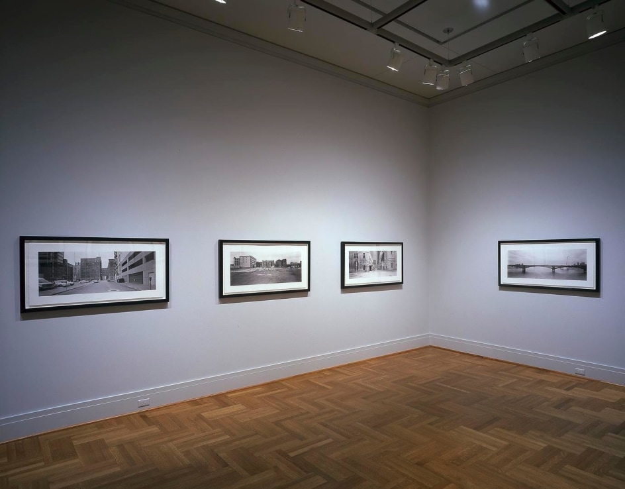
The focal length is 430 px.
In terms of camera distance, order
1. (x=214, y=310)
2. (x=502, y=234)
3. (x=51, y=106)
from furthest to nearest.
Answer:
(x=502, y=234)
(x=214, y=310)
(x=51, y=106)

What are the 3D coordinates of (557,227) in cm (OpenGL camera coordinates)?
(334, 23, -586)

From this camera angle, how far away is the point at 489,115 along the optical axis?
6676 millimetres

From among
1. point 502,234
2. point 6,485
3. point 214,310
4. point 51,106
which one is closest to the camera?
point 6,485

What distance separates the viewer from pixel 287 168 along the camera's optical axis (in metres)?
5.67

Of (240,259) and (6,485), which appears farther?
(240,259)

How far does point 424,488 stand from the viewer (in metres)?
3.05

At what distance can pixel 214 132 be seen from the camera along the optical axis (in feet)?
16.6

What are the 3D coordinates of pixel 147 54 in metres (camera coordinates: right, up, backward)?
(-1.75, 2.01, -4.57)

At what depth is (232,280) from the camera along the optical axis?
514 centimetres

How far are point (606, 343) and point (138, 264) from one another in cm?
567

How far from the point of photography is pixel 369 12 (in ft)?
15.9

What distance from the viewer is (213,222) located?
16.5ft

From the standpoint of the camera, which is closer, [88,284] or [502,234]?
[88,284]

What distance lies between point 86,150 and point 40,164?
1.40ft

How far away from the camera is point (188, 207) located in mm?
4844

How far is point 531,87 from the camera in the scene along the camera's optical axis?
6145 millimetres

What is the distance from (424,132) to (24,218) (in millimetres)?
6050

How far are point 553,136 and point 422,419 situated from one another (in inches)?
168

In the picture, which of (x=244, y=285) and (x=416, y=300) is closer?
(x=244, y=285)

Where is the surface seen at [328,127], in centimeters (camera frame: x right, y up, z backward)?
(23, 166, -613)

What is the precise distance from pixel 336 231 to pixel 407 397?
2439 millimetres

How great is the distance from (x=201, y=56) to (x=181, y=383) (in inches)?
145
